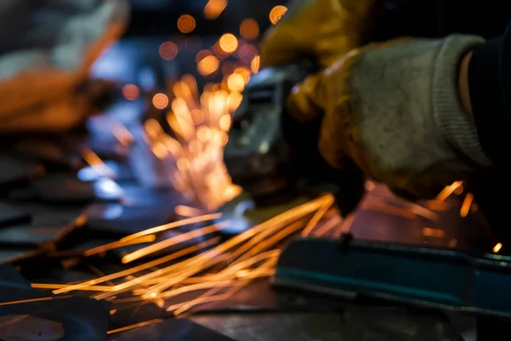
- the angle grinder distance to camera: 750 mm
- the gray glove cuff distance to camera: 542 mm
- the gray glove cuff actual length: 84 mm
- the angle grinder width: 128 mm
